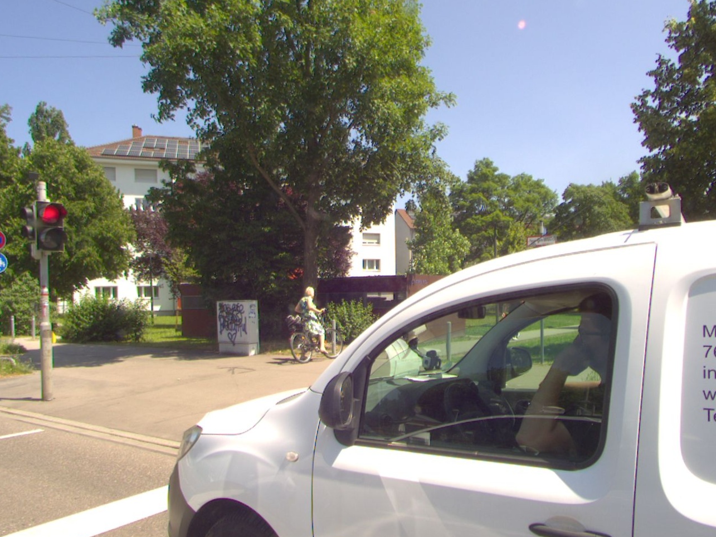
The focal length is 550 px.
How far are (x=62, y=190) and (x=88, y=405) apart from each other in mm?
24376

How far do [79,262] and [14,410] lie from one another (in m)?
23.2

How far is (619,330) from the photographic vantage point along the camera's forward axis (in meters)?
1.81

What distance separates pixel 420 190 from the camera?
1888cm

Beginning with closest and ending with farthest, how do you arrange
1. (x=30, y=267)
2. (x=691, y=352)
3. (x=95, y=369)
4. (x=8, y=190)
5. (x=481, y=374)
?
(x=691, y=352) → (x=481, y=374) → (x=95, y=369) → (x=30, y=267) → (x=8, y=190)

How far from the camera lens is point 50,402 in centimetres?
855

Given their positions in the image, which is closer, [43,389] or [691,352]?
[691,352]

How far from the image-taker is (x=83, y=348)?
16.8m

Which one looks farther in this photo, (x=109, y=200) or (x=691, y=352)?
(x=109, y=200)

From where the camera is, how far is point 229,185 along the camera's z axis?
1759 centimetres

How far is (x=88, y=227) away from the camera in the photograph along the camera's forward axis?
30.0 meters

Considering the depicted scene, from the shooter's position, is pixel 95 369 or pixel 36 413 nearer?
pixel 36 413

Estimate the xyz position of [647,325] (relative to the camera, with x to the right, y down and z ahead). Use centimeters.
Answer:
(81, 15, 149)

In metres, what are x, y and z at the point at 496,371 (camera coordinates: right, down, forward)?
(0.85, 0.60, 3.28)

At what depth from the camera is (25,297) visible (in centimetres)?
2613

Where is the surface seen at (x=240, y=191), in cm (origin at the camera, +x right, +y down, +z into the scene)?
(-368, -230, 1751)

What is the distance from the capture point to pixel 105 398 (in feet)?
28.3

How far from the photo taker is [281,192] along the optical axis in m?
15.9

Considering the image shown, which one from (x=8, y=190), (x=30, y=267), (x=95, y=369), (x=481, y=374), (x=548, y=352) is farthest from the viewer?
(x=8, y=190)

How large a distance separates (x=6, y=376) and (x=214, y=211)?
6.91 metres

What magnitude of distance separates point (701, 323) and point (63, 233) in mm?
9125

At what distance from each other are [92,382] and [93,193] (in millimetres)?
23251

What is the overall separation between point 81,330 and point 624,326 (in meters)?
20.7
